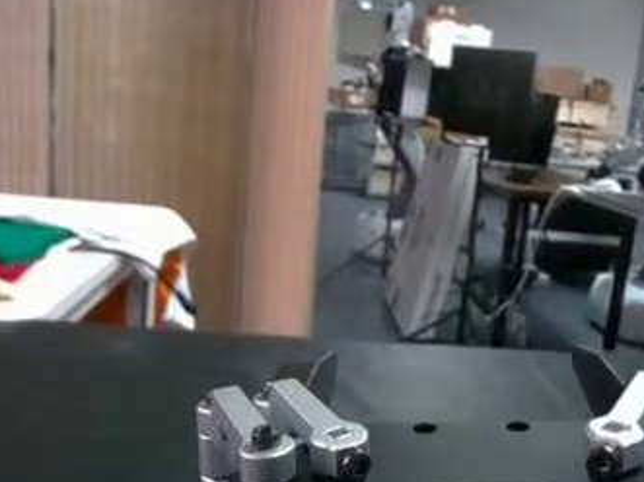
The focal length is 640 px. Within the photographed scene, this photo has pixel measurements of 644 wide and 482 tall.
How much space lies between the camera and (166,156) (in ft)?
6.10

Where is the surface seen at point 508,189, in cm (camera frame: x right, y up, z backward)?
(68.1, 18.7, -224.7)

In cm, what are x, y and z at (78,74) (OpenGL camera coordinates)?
(-59.8, 41.9, -170.5)

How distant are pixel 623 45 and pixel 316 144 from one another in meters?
5.57

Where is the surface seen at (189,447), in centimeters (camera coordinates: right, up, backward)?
(-8.8, -14.2, -46.7)

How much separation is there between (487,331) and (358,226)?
5.901 feet

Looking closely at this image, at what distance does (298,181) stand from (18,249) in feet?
2.79

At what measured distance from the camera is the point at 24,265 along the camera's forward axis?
0.78m

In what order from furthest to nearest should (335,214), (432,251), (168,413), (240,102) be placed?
(335,214) → (432,251) → (240,102) → (168,413)

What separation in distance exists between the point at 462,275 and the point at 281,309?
36.16 inches

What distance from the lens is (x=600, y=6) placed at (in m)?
5.87

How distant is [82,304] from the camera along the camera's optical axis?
32.40 inches

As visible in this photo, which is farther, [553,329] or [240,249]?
[553,329]

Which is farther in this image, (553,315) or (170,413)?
(553,315)

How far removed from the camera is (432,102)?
317.3cm

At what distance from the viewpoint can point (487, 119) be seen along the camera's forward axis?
7.306 feet

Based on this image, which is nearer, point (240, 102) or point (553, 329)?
point (240, 102)

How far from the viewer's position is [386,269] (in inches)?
145.65

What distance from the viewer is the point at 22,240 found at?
0.83 meters

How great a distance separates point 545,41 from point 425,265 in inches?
174.15

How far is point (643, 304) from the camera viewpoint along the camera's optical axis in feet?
8.75

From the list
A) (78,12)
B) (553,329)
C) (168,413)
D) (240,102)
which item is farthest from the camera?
(553,329)

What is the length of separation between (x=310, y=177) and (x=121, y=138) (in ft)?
1.87
